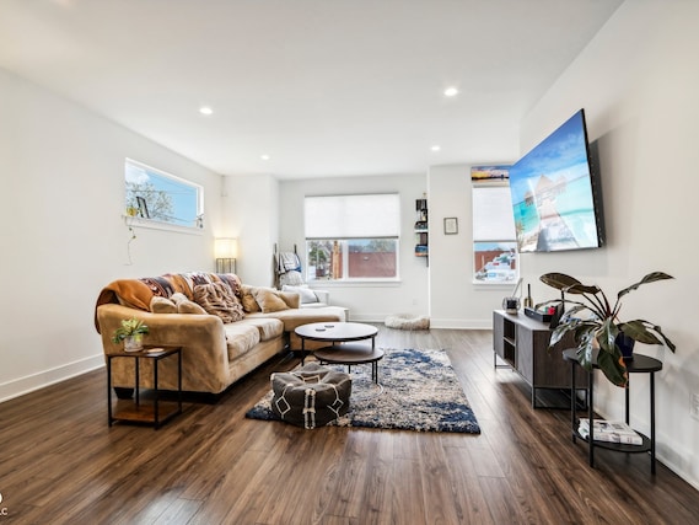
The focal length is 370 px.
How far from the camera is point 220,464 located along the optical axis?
6.40ft

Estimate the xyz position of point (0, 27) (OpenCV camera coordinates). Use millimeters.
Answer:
(-2307, -1551, 2402)

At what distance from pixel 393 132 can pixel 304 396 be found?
332 centimetres

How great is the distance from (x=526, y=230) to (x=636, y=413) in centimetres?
186

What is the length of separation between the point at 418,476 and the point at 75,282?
3581 mm

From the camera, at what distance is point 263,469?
190 centimetres

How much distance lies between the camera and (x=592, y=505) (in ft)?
5.31

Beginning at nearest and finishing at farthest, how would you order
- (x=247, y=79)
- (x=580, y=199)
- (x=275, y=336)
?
1. (x=580, y=199)
2. (x=247, y=79)
3. (x=275, y=336)

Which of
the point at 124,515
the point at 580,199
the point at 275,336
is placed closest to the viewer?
the point at 124,515

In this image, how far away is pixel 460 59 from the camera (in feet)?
9.46

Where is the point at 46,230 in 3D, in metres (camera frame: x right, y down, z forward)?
(-2.74, -0.29, 3.28)

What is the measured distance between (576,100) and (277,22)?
91.2 inches

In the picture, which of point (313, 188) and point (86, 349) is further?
point (313, 188)

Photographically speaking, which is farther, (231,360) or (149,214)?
(149,214)

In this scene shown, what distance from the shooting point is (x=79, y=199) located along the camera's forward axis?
11.9ft

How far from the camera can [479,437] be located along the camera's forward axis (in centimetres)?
226

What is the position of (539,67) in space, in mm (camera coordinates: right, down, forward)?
(1539, -1580, 3007)

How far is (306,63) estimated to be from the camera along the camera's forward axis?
9.51ft

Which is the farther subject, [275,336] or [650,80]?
[275,336]

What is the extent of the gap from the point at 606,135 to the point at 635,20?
0.65 metres

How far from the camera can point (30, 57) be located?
9.05ft

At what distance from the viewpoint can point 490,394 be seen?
300cm

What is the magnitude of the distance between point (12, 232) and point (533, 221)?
4488mm
